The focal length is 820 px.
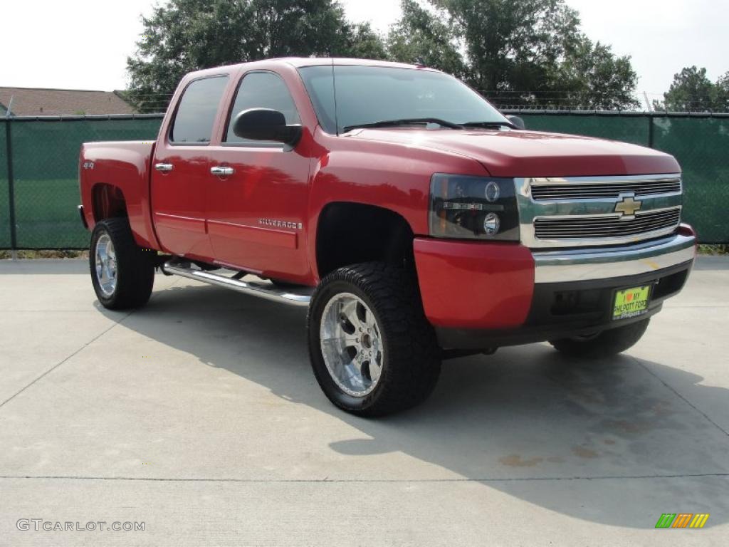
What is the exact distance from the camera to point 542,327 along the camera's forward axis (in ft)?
12.9

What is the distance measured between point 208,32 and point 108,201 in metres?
41.5

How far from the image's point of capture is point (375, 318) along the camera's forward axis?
13.8 ft

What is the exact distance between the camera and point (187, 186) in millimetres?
5945

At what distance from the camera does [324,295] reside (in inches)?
179

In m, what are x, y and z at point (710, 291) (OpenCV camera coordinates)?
(3.36, 0.18, 7.96)

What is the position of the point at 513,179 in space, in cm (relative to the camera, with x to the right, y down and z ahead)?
(69, -44, 382)

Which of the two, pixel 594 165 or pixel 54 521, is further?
pixel 594 165

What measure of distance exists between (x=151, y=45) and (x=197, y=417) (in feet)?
161

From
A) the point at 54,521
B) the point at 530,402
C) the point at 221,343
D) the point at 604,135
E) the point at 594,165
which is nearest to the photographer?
the point at 54,521

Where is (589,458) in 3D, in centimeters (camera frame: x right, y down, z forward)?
(107, 88, 390)

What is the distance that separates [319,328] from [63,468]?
1.53 meters

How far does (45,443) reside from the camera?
407 centimetres

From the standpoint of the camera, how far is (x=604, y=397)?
15.8 feet

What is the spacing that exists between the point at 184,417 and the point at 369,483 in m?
1.32

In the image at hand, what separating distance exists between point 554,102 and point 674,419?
152ft

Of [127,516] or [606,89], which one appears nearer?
[127,516]

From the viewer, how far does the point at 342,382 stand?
181 inches

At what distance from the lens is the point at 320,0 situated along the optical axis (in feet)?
156

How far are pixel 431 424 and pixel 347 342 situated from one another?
65 centimetres

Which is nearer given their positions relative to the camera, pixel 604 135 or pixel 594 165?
pixel 594 165

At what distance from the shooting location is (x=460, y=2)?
57.4m

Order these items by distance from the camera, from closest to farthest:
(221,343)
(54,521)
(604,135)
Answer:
(54,521), (221,343), (604,135)
